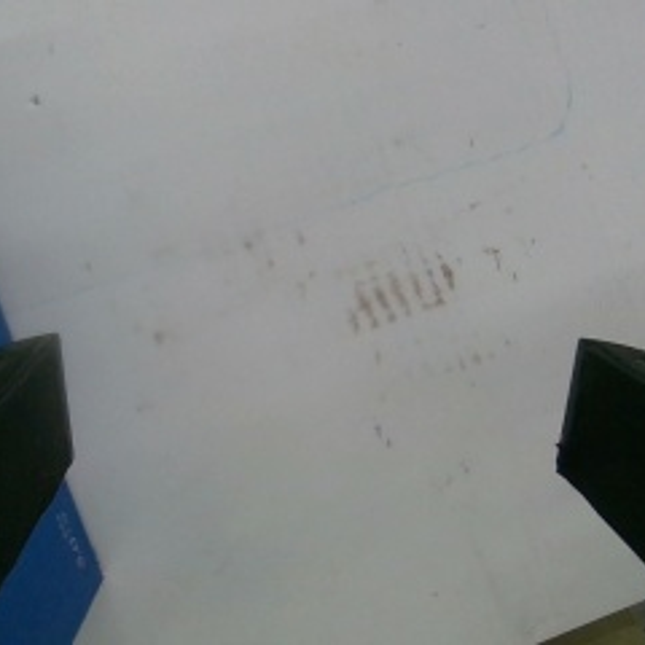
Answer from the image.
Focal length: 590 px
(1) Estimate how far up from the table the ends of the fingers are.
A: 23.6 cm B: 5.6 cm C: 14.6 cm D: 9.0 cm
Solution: A: 23.6 cm
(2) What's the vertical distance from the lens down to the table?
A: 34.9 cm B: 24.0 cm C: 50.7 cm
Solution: A: 34.9 cm
